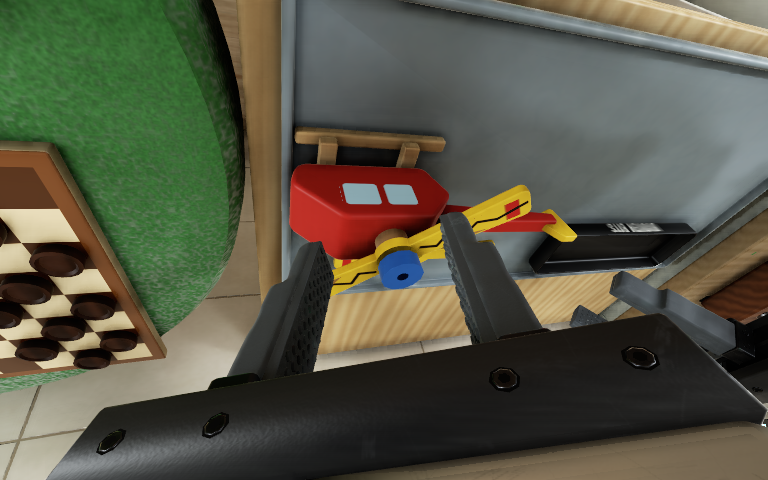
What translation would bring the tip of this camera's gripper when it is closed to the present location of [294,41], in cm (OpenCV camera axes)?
(-5.7, -12.9, 6.7)

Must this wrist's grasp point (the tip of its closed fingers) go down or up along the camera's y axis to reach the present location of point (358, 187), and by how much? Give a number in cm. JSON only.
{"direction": "up", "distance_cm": 4.4}

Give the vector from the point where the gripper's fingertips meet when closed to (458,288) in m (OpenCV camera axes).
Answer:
(0.024, 0.013, -0.038)

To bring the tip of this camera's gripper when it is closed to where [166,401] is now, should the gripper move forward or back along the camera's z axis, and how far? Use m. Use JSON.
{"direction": "back", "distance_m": 0.084}

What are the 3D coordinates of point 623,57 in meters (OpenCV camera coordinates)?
(0.203, -0.154, 0.294)

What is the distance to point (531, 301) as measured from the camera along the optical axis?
65.9 centimetres

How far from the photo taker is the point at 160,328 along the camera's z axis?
397mm

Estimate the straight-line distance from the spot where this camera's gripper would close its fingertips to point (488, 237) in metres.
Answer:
0.327

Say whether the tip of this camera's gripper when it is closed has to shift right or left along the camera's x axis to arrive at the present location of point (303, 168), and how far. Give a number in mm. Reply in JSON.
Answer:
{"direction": "left", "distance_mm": 62}

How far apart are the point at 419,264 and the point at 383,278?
2.8 cm

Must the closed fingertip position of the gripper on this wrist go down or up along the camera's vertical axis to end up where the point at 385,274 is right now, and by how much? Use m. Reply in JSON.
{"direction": "down", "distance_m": 0.021}

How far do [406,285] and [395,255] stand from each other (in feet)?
0.099

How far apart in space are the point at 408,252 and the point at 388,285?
0.030 m

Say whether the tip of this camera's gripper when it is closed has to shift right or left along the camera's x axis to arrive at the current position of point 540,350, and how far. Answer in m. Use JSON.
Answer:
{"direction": "right", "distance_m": 0.026}

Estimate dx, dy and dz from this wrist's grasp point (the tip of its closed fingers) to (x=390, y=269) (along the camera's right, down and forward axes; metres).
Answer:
(0.004, 0.017, 0.088)

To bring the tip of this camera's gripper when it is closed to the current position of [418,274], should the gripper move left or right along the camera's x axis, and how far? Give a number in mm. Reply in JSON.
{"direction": "right", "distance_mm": 25}

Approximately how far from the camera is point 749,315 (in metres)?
0.626

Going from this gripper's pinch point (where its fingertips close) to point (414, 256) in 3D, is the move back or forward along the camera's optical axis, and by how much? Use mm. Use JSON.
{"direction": "forward", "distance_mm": 97}

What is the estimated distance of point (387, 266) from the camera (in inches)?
9.62

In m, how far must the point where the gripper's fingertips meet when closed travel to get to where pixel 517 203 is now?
0.134
